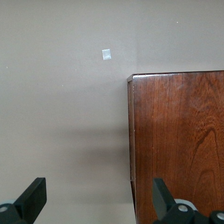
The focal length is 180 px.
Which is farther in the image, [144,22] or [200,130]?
[144,22]

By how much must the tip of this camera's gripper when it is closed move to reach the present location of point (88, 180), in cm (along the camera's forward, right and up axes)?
(44.0, -6.6, -16.6)

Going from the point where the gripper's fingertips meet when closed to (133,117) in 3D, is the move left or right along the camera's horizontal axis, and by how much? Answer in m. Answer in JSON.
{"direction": "right", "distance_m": 0.055}

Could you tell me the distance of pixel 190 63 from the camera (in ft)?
1.80

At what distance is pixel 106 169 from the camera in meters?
0.60

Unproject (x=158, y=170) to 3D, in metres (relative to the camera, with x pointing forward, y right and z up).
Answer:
(0.377, 0.098, -0.122)

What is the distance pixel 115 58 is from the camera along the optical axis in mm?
549

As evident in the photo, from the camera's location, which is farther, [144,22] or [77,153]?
[77,153]

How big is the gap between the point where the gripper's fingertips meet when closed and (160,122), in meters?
0.23

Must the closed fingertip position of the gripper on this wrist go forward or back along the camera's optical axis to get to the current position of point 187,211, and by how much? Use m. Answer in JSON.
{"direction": "back", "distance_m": 0.064}

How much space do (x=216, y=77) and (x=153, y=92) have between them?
0.12 m

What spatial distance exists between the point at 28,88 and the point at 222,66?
602 millimetres

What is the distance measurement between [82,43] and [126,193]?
0.51m

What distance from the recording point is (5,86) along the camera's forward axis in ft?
1.86

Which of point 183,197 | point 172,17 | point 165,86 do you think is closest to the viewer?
point 165,86

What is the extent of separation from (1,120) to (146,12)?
562 millimetres

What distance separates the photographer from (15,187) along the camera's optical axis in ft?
2.00

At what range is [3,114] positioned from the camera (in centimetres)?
57.8

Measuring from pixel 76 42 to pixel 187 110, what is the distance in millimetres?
377

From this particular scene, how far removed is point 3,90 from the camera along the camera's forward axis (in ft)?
1.86

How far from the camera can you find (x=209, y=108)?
0.36 meters

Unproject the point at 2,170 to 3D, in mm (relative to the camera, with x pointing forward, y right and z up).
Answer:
(604, -370, -197)

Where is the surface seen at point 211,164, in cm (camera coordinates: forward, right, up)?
(37.3, 20.7, -10.8)

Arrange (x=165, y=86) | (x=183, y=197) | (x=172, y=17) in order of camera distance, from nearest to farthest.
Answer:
(x=165, y=86)
(x=183, y=197)
(x=172, y=17)

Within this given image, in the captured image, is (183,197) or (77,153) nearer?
(183,197)

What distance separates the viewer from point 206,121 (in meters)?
0.36

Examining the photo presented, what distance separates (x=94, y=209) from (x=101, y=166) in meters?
0.16
